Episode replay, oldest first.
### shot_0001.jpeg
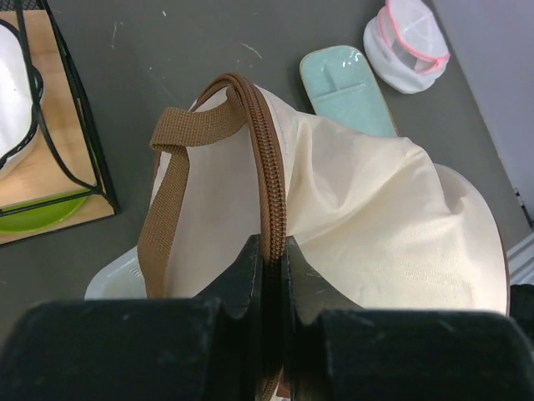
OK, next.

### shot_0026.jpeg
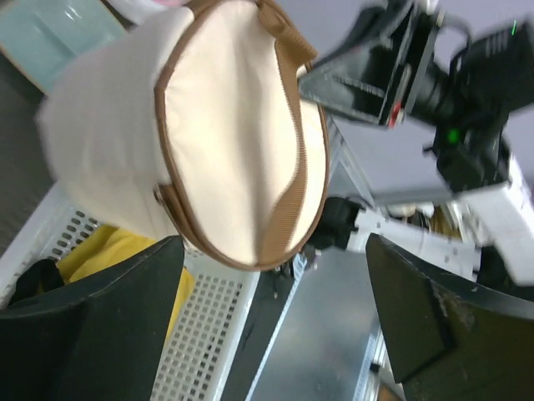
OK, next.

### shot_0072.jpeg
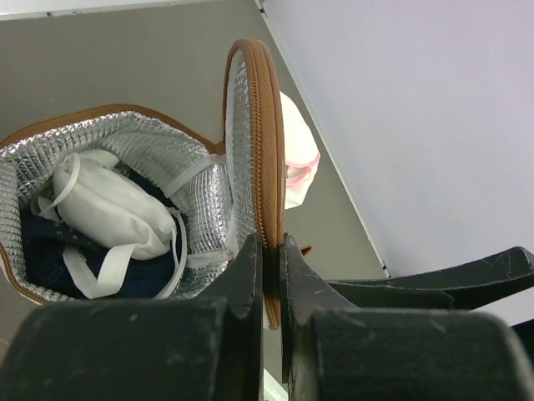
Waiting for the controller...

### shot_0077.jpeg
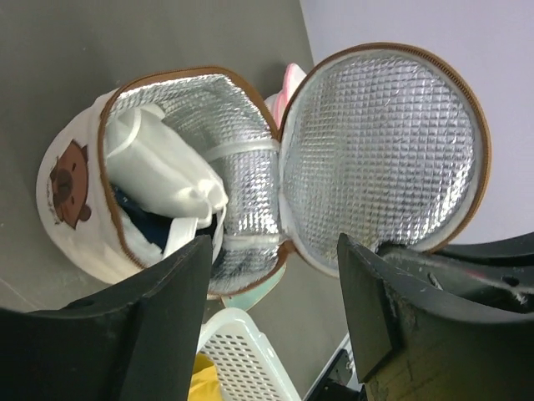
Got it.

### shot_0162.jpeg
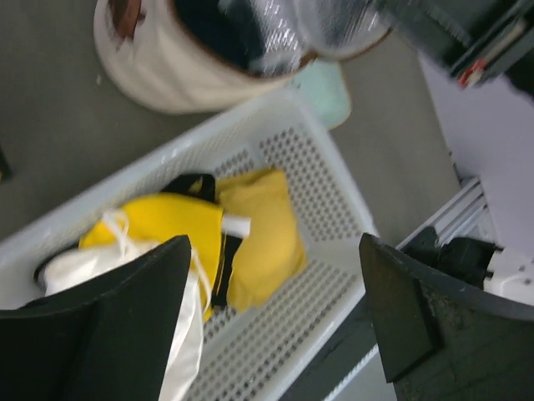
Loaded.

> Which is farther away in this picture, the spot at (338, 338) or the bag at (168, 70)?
the spot at (338, 338)
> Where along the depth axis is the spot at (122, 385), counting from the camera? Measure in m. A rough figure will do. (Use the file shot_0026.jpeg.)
0.09m
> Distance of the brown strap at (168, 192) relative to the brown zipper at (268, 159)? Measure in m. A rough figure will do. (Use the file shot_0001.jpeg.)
0.08m
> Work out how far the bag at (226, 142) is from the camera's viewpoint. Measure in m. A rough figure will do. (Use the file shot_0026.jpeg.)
0.18m
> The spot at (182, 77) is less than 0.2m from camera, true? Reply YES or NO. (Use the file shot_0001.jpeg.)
NO
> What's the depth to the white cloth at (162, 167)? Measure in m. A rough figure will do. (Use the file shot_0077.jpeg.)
0.25m
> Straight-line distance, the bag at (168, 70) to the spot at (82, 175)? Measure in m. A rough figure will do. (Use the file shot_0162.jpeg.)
0.15m
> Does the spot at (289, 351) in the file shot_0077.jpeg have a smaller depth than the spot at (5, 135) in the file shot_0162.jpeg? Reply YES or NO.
NO
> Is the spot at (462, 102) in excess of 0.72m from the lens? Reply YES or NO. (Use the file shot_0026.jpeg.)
NO
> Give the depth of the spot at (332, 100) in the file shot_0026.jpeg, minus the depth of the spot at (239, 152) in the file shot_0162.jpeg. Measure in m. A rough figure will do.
-0.17m
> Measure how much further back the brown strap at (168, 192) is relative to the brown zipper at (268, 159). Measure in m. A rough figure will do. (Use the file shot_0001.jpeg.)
0.06m
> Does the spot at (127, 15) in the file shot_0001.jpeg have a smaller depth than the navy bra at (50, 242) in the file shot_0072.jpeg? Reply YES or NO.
NO
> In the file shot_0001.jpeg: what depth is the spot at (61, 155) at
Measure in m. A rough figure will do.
0.25m
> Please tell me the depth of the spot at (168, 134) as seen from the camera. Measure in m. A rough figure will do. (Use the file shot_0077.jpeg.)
0.26m
